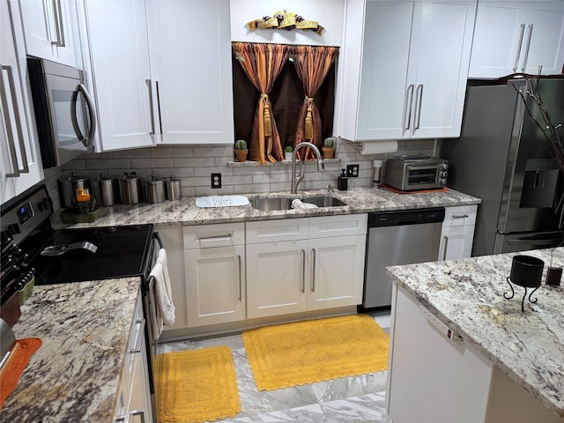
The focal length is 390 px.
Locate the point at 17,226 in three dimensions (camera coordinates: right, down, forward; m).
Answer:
(-1.14, 0.07, 1.69)

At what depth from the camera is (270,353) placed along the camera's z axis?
2.58 meters

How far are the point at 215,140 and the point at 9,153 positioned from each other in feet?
5.08

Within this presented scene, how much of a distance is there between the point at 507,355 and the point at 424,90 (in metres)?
2.25

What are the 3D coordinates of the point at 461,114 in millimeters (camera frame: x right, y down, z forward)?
(1399, -760, 3051)

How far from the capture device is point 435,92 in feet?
9.70

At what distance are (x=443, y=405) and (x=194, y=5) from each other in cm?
248

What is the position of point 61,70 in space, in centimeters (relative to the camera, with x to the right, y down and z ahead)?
(-91, -58, 160)

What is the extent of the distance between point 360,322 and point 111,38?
247 cm

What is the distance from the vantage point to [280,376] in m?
2.37

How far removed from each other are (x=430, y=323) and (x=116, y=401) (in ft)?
3.76

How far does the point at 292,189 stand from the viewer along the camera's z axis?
10.1 feet

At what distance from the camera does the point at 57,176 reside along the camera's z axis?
101 inches

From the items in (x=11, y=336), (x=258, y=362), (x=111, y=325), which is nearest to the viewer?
(x=11, y=336)

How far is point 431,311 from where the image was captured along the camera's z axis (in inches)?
57.0

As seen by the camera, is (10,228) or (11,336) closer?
(11,336)

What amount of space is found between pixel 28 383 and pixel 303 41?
273 cm

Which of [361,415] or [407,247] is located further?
[407,247]

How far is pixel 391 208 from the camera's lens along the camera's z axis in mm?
2789

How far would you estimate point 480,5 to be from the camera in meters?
2.83

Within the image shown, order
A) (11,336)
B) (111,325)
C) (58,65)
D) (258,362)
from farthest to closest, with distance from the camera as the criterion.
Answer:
(258,362) > (58,65) > (111,325) > (11,336)

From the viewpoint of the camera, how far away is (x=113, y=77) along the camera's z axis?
7.04 ft
